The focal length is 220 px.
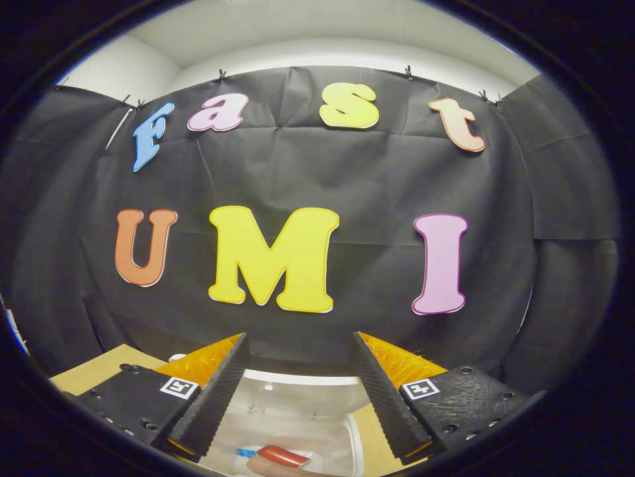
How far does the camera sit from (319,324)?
516 millimetres

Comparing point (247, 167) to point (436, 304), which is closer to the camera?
point (436, 304)

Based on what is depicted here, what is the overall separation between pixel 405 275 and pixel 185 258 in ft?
2.027

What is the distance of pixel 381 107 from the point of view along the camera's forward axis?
0.551 metres

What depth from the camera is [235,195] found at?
1.795 feet

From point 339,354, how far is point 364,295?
0.209m

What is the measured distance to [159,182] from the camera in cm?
54.6

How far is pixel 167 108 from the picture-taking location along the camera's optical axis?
0.549 m

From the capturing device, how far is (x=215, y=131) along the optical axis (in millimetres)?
561

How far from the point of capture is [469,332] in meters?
0.471

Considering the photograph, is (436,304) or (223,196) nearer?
(436,304)

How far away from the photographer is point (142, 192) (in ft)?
1.774

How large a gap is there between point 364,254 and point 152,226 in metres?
0.663

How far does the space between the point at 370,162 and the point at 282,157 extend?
0.816 feet

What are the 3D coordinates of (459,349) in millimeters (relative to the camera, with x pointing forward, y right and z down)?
(474, 474, 399)

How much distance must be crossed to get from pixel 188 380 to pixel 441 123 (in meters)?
0.843

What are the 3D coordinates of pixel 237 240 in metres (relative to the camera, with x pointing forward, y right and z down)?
(0.534, -0.212, 0.006)

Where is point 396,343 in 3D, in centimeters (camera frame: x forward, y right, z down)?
(49.0, 22.6, 32.7)

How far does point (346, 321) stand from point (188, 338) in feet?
1.622

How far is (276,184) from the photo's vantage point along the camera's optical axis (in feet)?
1.800
